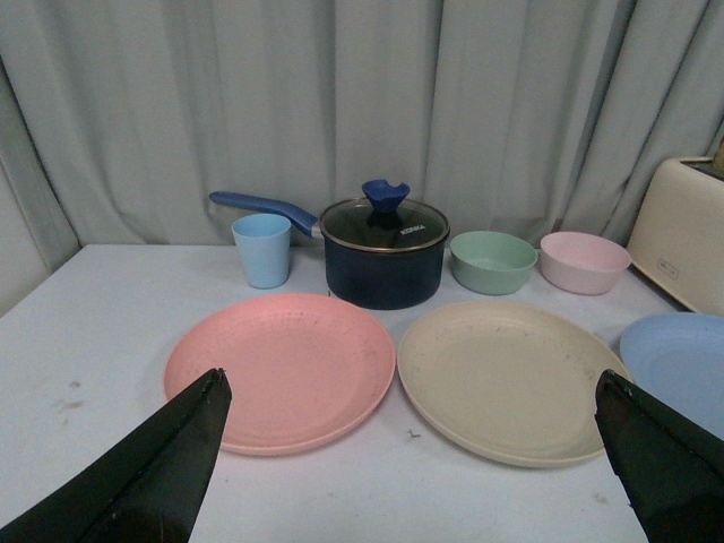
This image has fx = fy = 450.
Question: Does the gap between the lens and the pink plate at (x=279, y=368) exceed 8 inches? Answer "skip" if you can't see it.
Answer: yes

